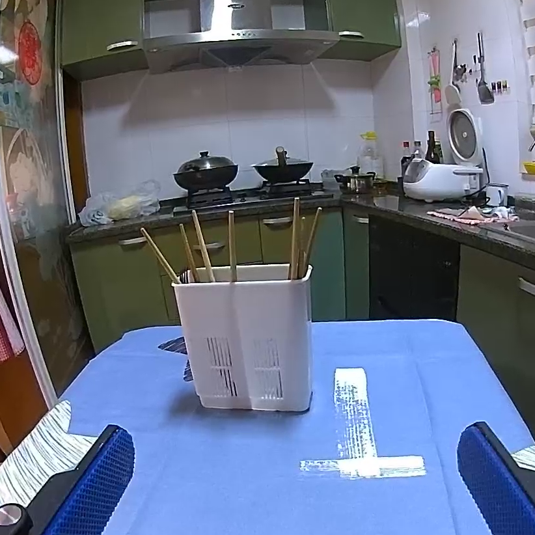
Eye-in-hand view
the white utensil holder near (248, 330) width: 0.137 m
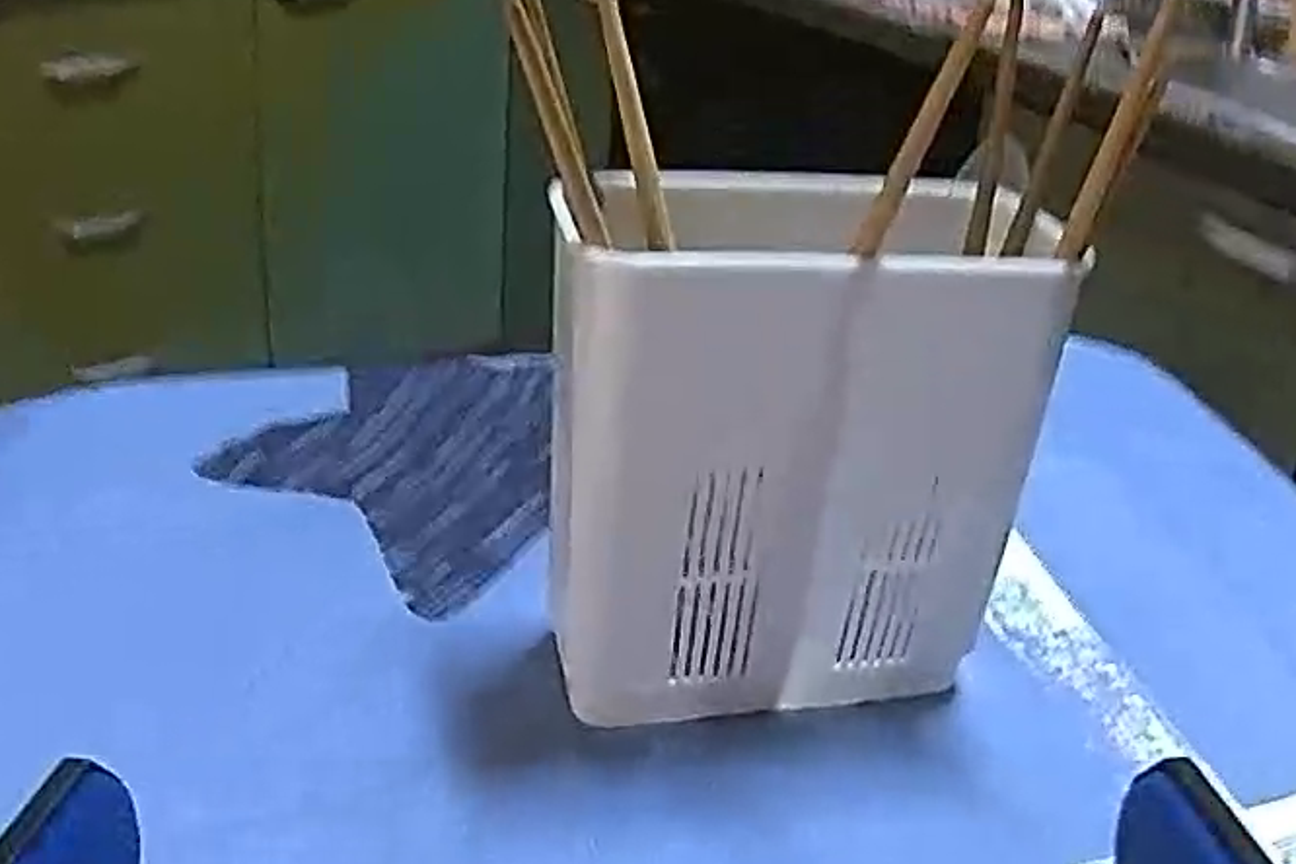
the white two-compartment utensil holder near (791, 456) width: 0.138 m
